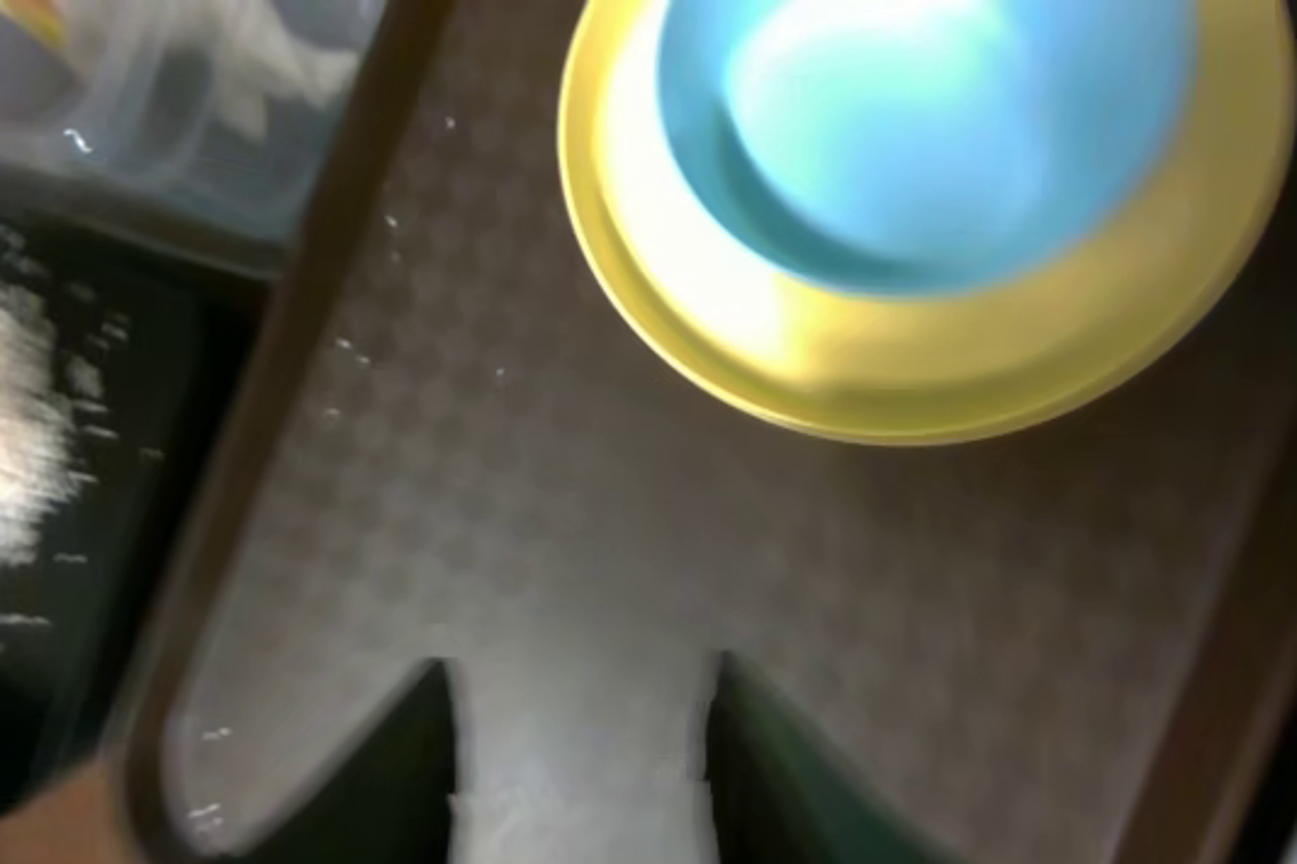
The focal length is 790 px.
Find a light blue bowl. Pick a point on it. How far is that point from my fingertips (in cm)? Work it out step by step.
Where the fingertips would meet: at (565, 724), depth ≈ 9.5 cm
Light blue bowl: at (940, 122), depth ≈ 22.7 cm
Ahead = object depth - fingertip depth = 22.7 - 9.5 = 13.2 cm
Right of the fingertips ≈ 10.8 cm
Down from the fingertips ≈ -12.5 cm
Total distance = sqrt(ahead^2 + right^2 + down^2) = sqrt(13.2^2 + 10.8^2 + (-12.5)^2) = 21.1 cm
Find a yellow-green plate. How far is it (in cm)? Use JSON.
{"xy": [772, 366], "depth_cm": 22.9}
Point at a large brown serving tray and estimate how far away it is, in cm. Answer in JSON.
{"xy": [894, 560], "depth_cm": 22.5}
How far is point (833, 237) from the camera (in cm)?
23.2
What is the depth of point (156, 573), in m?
0.259
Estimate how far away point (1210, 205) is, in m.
0.197
